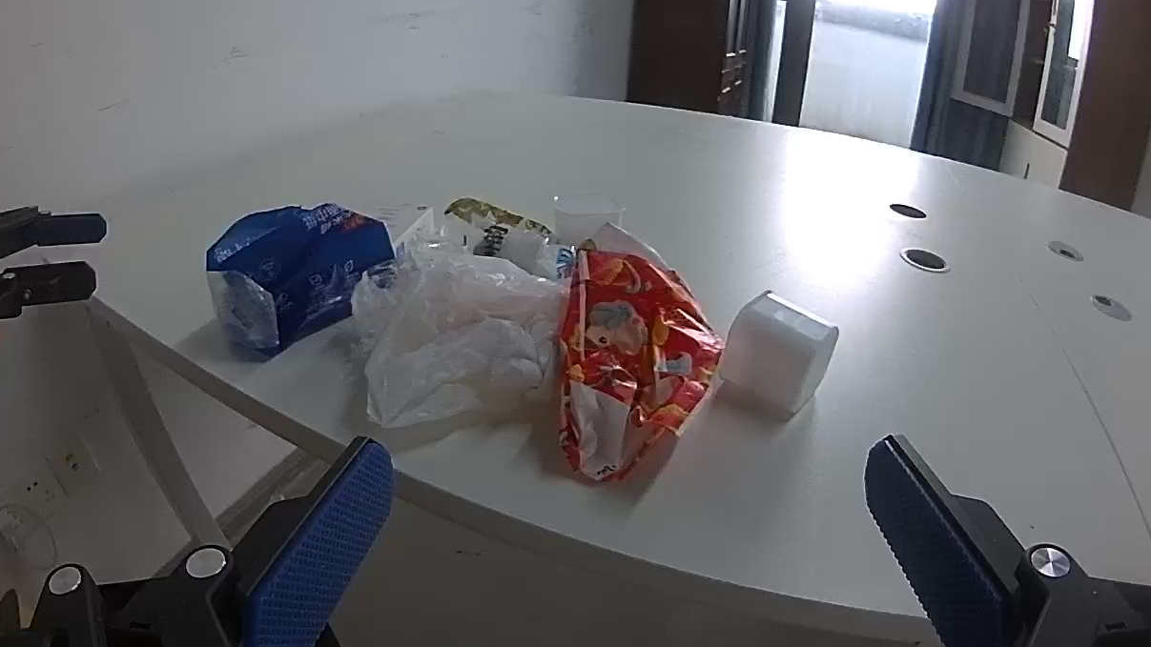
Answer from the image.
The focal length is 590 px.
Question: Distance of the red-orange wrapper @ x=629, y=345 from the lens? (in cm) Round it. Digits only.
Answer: 37

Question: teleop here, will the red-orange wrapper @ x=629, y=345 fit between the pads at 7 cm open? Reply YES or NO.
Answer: NO

